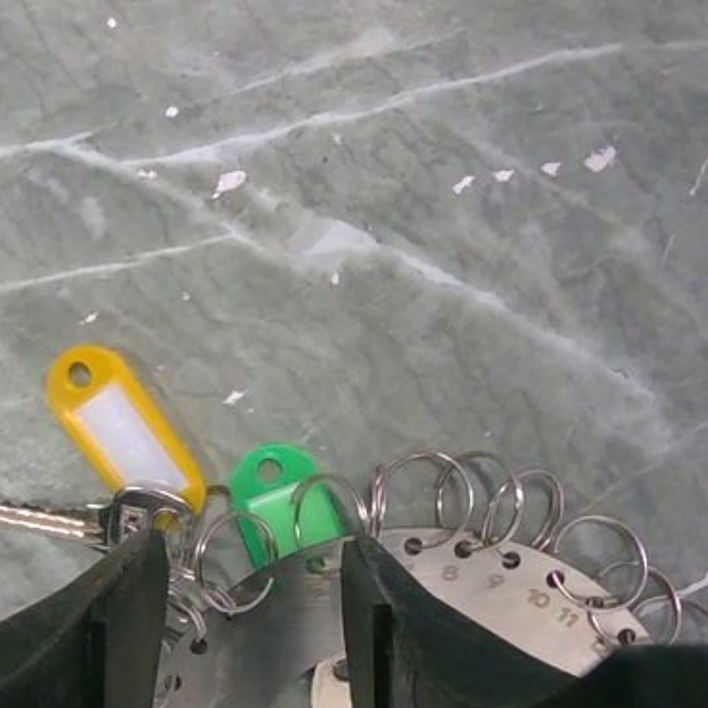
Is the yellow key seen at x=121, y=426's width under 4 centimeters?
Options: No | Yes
Yes
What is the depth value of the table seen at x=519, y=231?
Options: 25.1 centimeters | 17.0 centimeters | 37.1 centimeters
17.0 centimeters
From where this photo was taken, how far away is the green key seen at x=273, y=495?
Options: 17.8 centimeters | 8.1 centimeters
17.8 centimeters
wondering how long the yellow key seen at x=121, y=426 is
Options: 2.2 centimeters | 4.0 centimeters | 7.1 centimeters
4.0 centimeters
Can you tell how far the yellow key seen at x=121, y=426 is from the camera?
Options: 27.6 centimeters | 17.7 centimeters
17.7 centimeters
